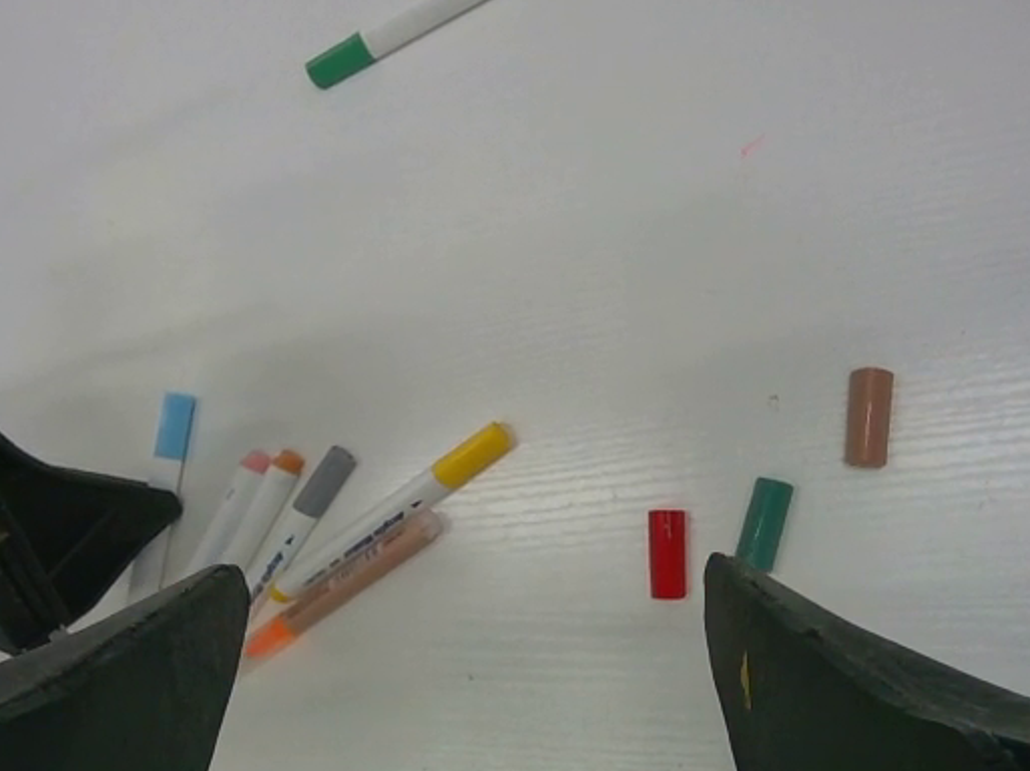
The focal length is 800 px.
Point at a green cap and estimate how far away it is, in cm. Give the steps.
Location: (346, 59)
Edge pixels: (312, 78), (366, 48)
Span in the image = sqrt((366 - 312)^2 + (78 - 48)^2) = 62 px
Physical span ≈ 2.8 cm
Distance from the camera = focal length * physical span / span in the image = 800 * 2.8 / 62 = 36.1 cm
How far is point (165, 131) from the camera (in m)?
0.390
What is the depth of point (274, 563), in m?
0.334
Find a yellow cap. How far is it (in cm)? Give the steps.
Location: (480, 450)
Edge pixels: (438, 481), (510, 430)
Span in the image = sqrt((510 - 438)^2 + (481 - 430)^2) = 88 px
Physical span ≈ 3.4 cm
Distance from the camera = focal length * physical span / span in the image = 800 * 3.4 / 88 = 30.9 cm
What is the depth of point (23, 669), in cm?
9.4
